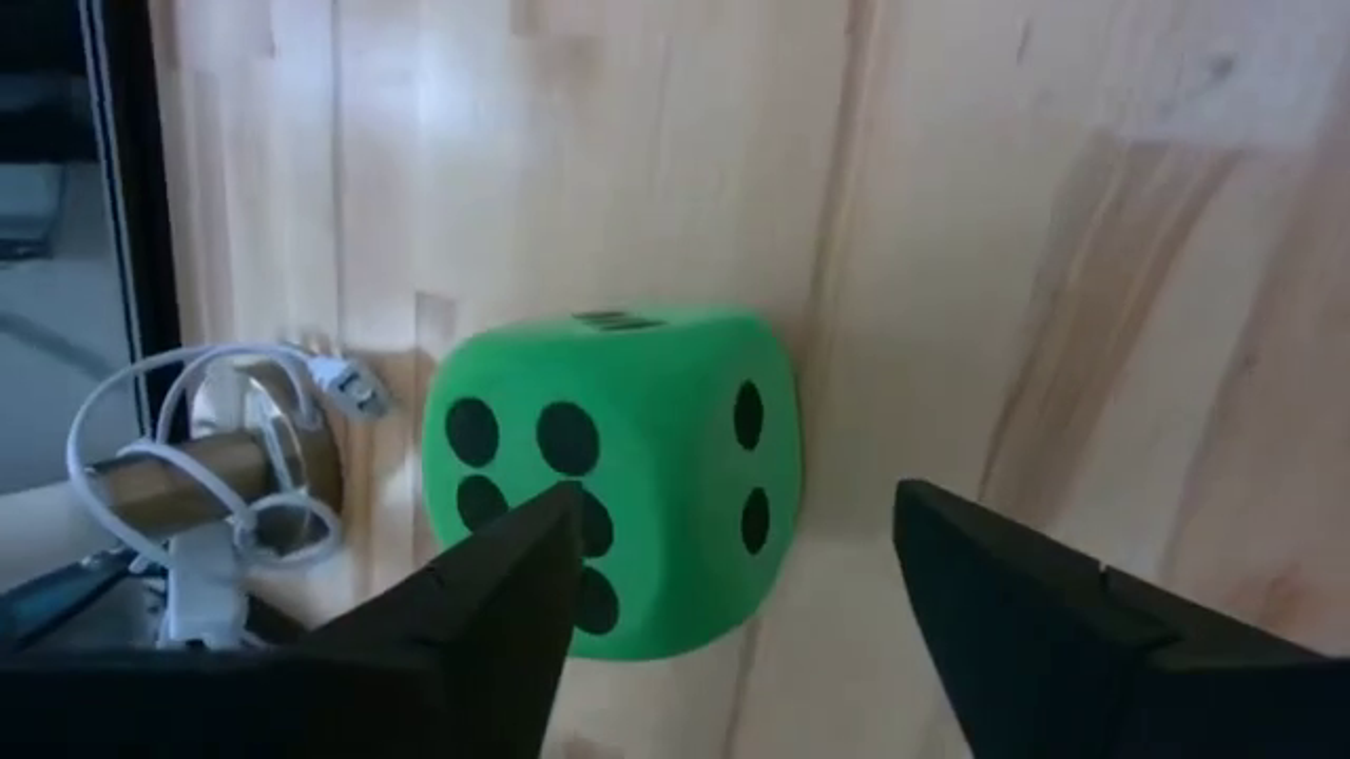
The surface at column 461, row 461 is eight centimetres above the tabletop.
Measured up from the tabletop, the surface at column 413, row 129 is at zero centimetres.
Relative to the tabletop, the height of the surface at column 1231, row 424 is zero centimetres.
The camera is nineteen centimetres above the tabletop.
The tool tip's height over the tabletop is ten centimetres.
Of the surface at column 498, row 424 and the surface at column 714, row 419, the surface at column 498, row 424 is higher.
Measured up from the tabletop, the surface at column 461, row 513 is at eight centimetres.
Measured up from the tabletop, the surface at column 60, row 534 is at ten centimetres.
